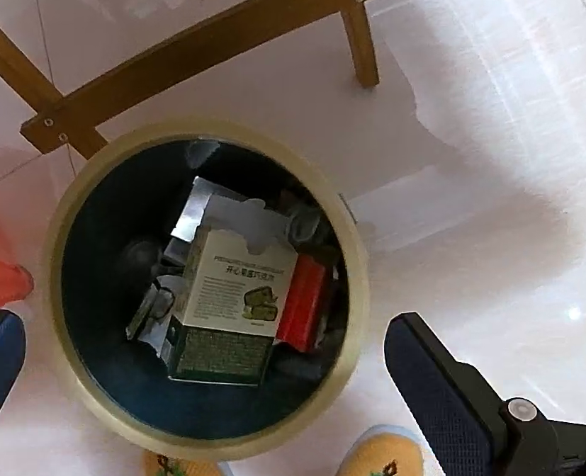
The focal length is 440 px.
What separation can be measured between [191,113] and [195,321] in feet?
1.015

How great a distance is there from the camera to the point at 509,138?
0.494m

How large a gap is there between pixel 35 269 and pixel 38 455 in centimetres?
34.1

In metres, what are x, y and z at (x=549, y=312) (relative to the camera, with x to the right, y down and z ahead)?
(0.337, 0.102, 0.488)

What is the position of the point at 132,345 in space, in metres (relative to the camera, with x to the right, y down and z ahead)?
(-0.138, 0.097, 0.357)

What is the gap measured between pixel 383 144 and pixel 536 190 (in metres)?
0.211

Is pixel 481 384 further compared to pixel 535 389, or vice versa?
pixel 535 389

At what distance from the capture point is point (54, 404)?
0.588 m

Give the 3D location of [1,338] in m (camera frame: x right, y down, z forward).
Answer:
(-0.067, 0.026, 0.085)

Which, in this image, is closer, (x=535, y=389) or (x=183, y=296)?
(x=183, y=296)

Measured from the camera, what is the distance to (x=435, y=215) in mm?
510

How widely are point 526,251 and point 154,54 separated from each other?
1.599ft

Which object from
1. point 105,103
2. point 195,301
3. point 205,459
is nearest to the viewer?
point 205,459

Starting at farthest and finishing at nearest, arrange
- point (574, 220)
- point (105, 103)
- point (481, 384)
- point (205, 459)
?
point (574, 220)
point (105, 103)
point (205, 459)
point (481, 384)

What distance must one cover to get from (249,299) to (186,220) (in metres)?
0.093

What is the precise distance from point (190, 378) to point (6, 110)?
1.900 feet

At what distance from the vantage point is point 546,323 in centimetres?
48.8

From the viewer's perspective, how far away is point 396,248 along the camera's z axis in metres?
0.517

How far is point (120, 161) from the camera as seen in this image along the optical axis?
0.300 metres

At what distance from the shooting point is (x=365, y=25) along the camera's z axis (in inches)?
16.56

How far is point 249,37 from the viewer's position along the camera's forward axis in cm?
39.4

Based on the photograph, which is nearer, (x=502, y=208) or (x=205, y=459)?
(x=205, y=459)

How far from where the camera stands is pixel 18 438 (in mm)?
602
